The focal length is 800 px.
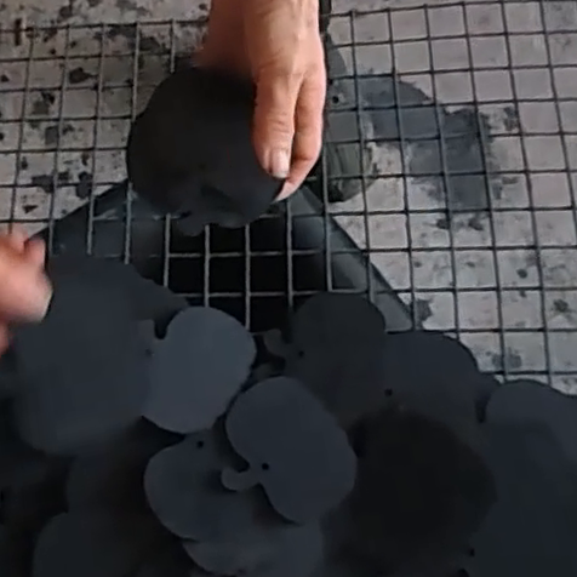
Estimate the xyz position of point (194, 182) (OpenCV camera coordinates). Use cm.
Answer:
(-5.0, -5.6, 40.9)

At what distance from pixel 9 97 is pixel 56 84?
53mm

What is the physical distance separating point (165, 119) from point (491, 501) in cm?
26.8

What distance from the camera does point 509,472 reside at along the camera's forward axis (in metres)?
0.445

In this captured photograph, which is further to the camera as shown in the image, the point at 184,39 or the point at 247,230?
the point at 184,39

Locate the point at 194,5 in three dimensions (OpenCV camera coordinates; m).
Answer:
(-0.109, -0.327, 0.893)

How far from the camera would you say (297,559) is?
43.2 centimetres

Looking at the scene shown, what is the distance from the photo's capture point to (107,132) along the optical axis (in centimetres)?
83.6

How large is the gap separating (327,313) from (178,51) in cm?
50.4

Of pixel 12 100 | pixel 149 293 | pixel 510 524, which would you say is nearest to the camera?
pixel 510 524

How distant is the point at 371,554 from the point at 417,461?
56mm

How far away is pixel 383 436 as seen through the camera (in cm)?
45.9

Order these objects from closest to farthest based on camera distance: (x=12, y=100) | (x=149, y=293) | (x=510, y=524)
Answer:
(x=510, y=524), (x=149, y=293), (x=12, y=100)

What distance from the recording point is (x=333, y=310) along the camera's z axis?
0.485m

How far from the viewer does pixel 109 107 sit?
85.2cm

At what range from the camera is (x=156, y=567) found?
43.7 centimetres

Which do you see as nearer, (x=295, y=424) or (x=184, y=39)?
(x=295, y=424)

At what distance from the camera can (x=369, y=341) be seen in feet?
1.566

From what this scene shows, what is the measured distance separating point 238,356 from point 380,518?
12.0 cm

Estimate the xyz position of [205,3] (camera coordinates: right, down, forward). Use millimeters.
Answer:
(-97, -330, 894)

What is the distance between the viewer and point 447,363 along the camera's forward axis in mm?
473

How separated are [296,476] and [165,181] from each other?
0.175 metres

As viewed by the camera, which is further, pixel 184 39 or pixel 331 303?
pixel 184 39
